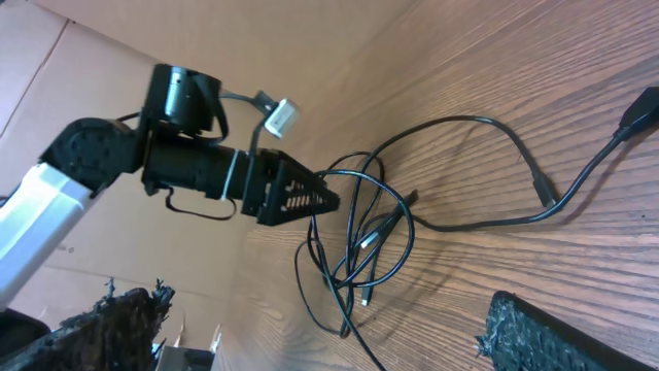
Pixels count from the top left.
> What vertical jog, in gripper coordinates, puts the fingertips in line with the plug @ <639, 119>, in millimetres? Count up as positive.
21
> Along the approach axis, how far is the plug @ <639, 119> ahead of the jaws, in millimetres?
137
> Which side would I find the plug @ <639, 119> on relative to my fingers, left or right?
right
